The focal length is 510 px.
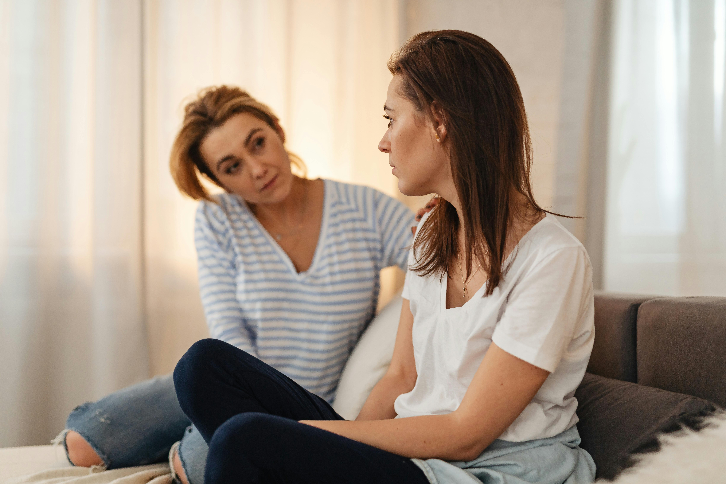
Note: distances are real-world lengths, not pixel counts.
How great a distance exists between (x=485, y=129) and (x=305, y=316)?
0.83 meters

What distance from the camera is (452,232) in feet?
3.20

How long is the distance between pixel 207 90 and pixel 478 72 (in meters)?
1.02

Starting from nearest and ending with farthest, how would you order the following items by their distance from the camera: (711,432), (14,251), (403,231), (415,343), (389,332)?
1. (711,432)
2. (415,343)
3. (389,332)
4. (403,231)
5. (14,251)

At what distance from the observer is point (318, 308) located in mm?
1448

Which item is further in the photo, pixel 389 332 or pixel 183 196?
pixel 183 196

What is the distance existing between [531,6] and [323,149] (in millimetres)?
943

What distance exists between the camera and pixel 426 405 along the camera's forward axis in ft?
2.93

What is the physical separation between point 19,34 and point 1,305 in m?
0.97

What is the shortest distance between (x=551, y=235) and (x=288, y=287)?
871mm

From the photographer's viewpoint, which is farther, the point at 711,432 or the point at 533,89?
the point at 533,89

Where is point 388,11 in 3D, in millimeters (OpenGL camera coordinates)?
(108, 977, -2162)

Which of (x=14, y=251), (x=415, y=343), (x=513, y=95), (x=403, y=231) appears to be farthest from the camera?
(x=14, y=251)

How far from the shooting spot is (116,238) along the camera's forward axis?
1.92 metres

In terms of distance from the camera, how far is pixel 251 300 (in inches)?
57.3

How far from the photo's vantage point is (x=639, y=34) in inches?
57.9

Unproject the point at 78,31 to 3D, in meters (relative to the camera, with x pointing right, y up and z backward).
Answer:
(-1.05, 0.78, -1.87)

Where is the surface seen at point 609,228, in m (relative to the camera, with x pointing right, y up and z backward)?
(0.76, 0.04, -1.56)

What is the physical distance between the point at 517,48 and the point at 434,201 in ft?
3.41

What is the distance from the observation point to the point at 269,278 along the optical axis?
4.83 feet

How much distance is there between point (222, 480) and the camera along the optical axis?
672 mm

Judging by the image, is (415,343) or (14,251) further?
(14,251)

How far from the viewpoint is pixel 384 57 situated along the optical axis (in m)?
2.17
